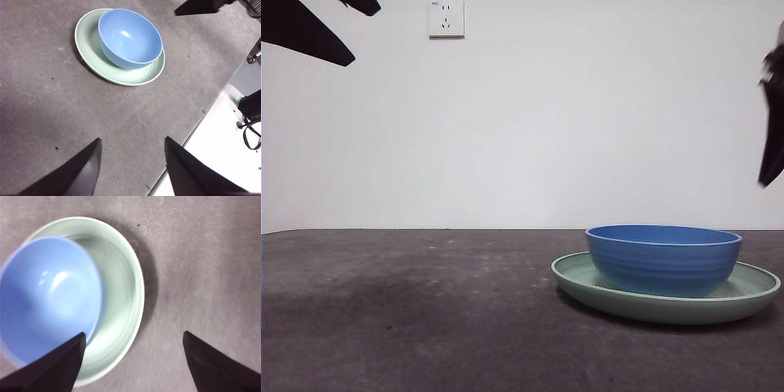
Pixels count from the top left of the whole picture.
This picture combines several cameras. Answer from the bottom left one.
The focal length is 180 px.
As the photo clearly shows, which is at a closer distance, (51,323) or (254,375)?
(254,375)

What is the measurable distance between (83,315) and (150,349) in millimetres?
98

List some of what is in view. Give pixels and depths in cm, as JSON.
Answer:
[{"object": "bowl", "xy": [44, 298], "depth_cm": 25.3}]

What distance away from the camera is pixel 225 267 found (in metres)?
0.204

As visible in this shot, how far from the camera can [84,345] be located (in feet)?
0.397

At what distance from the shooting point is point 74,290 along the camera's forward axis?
0.254 metres

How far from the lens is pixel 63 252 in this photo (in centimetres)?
22.0

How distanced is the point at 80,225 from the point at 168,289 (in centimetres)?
14.5

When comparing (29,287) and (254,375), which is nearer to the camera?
(254,375)

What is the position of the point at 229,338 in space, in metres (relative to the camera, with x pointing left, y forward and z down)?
(-0.100, 0.194, 0.048)

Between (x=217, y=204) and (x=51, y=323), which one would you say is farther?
(x=51, y=323)

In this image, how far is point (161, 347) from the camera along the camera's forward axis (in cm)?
21.2

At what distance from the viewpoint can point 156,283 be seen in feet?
0.735

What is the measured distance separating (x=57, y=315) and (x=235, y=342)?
21.9 centimetres

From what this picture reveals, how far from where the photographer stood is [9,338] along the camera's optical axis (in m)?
0.207

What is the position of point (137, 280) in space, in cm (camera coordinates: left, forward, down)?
(-0.4, 21.5, -1.5)

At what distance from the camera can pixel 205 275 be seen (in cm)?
20.9

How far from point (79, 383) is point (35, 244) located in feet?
0.534
